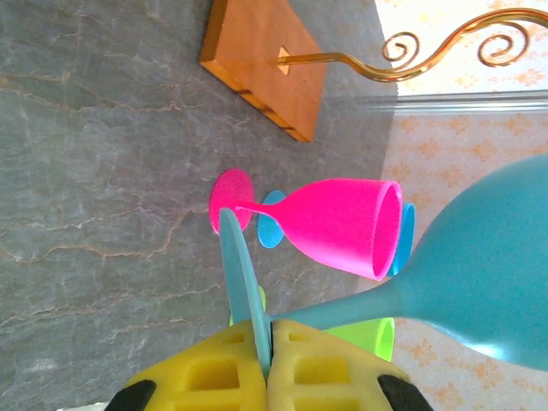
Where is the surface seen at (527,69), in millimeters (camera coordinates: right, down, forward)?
(557, -299, 764)

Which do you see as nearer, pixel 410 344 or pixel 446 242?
pixel 446 242

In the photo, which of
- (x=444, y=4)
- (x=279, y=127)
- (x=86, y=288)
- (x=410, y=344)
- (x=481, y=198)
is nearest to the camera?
(x=481, y=198)

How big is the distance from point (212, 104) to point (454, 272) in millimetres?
278

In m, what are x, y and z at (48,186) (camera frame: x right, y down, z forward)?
(-0.140, -0.012, 0.216)

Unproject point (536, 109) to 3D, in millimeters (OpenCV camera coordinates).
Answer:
(623, -228, 826)

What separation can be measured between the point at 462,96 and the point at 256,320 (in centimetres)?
99.9

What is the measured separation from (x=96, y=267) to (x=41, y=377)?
7.6cm

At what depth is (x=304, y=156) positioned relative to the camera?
1.666ft

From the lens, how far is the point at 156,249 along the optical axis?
11.66 inches

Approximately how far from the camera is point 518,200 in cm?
10.2

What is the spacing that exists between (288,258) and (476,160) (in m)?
0.62

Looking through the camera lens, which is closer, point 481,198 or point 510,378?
point 481,198

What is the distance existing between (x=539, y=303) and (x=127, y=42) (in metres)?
0.28

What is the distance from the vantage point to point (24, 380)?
21.8cm

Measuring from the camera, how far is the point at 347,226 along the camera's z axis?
26.8 cm

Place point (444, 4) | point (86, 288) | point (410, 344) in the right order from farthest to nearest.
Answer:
point (410, 344), point (444, 4), point (86, 288)

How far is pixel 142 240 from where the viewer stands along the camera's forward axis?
11.11 inches

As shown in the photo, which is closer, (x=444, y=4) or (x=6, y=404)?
(x=6, y=404)

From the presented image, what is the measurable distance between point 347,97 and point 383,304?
576mm

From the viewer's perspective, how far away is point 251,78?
347mm

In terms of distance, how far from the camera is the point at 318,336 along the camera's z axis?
79mm

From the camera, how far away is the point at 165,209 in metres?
0.30
